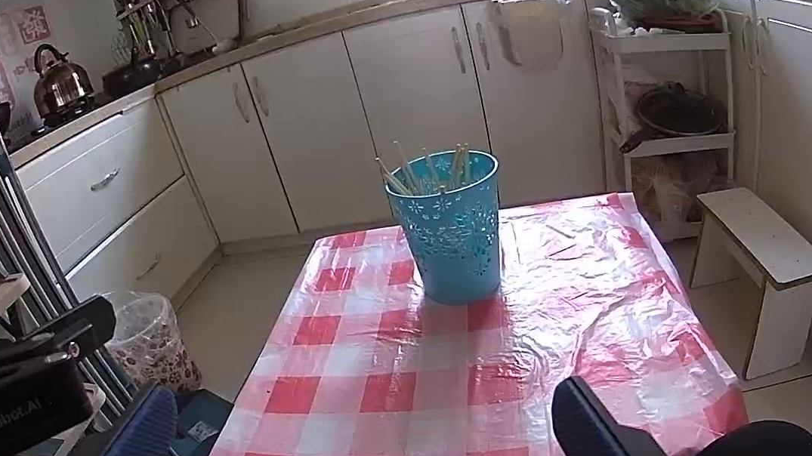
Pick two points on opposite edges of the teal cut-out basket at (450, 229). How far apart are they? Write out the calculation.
True size ≈ 10.9 cm
Edge pixels: (411, 251), (498, 217)
Size in the image = √((498 − 411)² + (251 − 217)²) = 93 px
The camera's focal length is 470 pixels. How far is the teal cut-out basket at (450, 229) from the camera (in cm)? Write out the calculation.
Depth = focal length × true size / size in the image = 470 × 10.9 / 93 = 55.1 cm
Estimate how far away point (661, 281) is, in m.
0.478
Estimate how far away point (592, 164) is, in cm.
134.2
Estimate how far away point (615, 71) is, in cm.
99.2
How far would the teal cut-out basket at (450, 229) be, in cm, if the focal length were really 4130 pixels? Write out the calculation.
Depth = focal length × true size / size in the image = 4130 × 10.9 / 93 = 484.1 cm
